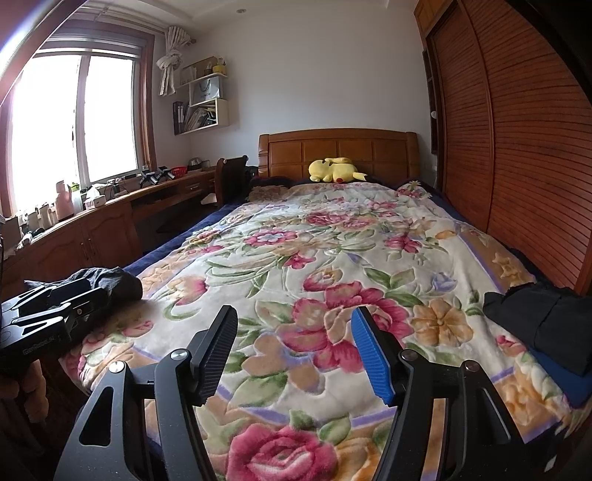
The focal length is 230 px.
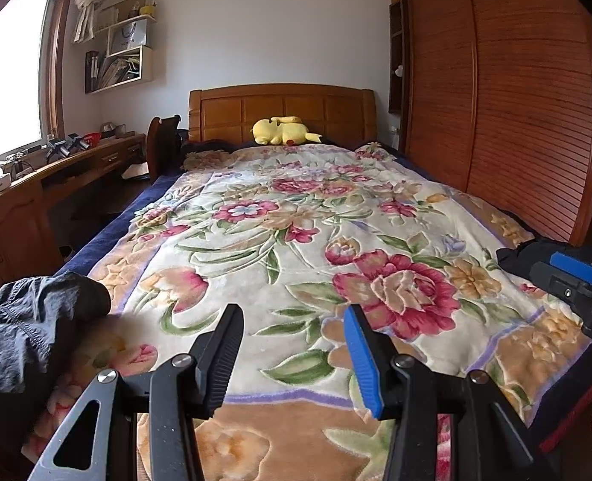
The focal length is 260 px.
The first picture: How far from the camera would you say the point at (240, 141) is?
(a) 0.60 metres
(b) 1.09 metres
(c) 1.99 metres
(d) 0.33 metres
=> (c) 1.99 metres
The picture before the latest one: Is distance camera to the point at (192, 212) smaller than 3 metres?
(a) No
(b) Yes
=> (b) Yes
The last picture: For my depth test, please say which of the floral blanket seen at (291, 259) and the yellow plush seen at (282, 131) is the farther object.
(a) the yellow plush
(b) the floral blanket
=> (a) the yellow plush
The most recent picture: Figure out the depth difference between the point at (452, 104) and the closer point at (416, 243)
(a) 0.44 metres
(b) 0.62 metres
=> (a) 0.44 metres
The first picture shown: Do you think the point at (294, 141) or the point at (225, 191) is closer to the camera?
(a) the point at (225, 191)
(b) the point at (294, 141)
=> (a) the point at (225, 191)
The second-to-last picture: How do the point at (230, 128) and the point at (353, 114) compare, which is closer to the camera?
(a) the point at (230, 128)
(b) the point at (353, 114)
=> (b) the point at (353, 114)
